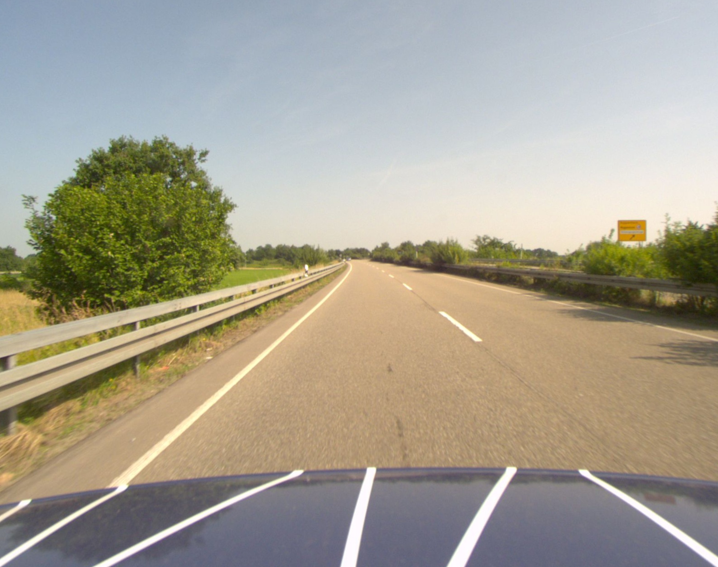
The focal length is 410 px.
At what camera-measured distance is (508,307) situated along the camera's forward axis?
12.4 m

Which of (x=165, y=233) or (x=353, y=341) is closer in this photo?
(x=353, y=341)

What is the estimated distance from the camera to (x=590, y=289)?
539 inches

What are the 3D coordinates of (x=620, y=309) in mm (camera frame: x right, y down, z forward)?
(7459, 726, 11642)

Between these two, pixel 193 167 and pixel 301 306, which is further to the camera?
pixel 193 167

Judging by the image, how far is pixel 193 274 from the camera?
38.6 ft

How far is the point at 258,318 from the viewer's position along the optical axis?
11760mm

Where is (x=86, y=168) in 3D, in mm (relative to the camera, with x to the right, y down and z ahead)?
(-25661, -10850, 39341)

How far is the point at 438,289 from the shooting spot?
19737 mm

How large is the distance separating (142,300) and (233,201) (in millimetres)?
38945

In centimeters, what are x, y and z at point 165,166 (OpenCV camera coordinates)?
(-1839, -1117, 3935)

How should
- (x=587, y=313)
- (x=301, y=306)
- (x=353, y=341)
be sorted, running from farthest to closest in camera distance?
1. (x=301, y=306)
2. (x=587, y=313)
3. (x=353, y=341)

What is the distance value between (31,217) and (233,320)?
609 centimetres

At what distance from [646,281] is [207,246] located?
11.9 meters

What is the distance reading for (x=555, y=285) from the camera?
16.5 meters

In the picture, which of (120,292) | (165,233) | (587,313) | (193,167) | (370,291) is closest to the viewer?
(120,292)

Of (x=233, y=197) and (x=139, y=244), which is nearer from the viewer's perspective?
(x=139, y=244)

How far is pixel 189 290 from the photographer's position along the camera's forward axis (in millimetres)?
10393

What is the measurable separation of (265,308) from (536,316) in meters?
7.72

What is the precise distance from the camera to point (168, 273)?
10.7 metres

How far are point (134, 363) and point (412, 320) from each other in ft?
22.1

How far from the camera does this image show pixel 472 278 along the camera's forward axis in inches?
1122

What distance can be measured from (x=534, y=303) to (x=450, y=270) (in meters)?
22.5
